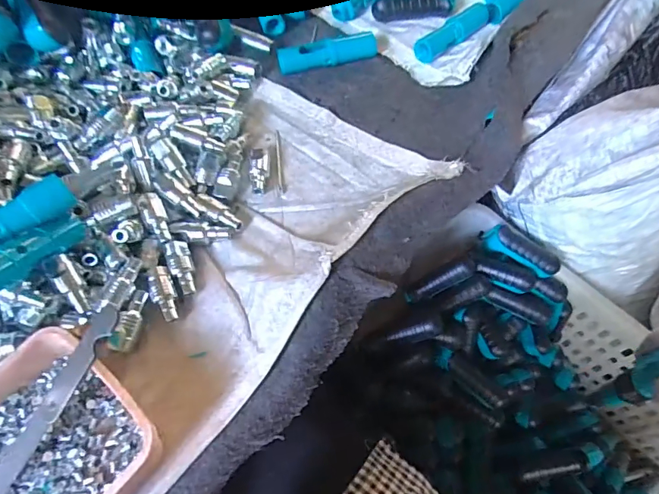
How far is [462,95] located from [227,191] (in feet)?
0.996

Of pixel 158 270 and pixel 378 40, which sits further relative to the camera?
pixel 378 40

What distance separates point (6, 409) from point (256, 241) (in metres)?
0.229

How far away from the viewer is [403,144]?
506 mm

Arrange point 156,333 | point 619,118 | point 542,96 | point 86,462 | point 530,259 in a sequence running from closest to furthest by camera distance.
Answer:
point 86,462 → point 156,333 → point 619,118 → point 542,96 → point 530,259

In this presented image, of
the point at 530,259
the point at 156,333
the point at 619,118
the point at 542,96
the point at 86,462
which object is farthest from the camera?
the point at 530,259

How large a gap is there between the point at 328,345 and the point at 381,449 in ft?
0.491

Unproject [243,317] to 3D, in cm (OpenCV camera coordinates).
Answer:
(-7.3, 6.1, 39.7)

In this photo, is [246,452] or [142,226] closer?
[246,452]

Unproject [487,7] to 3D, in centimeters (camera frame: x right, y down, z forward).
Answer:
(21.5, -32.6, 59.8)

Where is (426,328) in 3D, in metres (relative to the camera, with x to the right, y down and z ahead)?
(0.132, 0.110, 0.600)

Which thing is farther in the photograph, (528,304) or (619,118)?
(528,304)

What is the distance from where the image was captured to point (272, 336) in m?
0.376

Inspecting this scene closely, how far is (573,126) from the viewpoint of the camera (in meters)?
0.509

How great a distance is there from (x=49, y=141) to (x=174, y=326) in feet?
0.759

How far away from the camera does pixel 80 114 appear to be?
1.622ft

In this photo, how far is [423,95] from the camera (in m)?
0.549

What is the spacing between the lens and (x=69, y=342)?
353mm

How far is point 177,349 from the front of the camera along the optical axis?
0.394m

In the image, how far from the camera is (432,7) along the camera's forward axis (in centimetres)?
60.6

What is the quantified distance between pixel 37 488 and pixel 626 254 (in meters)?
0.746

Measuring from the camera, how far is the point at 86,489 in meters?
0.332

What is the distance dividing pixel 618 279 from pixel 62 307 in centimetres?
75.8
